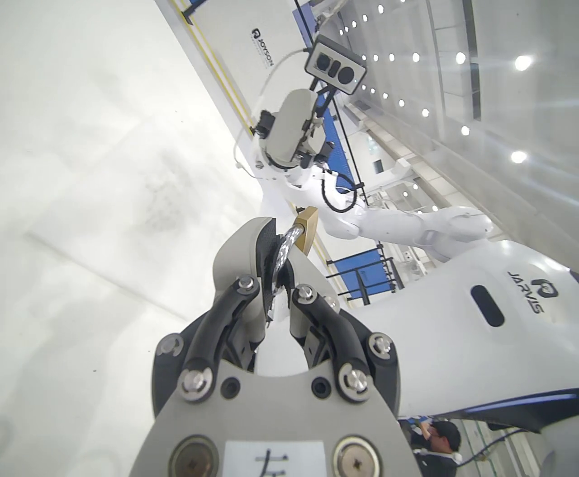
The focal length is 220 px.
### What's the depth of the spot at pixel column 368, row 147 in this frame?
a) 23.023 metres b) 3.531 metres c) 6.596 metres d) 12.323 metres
c

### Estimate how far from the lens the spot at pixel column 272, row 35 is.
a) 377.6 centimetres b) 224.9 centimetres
b

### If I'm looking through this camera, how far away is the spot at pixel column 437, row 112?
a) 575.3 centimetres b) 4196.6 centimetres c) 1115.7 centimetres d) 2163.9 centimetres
a

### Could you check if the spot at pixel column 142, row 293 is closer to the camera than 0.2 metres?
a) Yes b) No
b

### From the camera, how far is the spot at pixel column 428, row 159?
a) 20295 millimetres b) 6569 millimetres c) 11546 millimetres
b

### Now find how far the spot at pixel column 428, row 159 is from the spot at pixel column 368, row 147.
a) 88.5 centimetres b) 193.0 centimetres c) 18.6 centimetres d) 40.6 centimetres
b

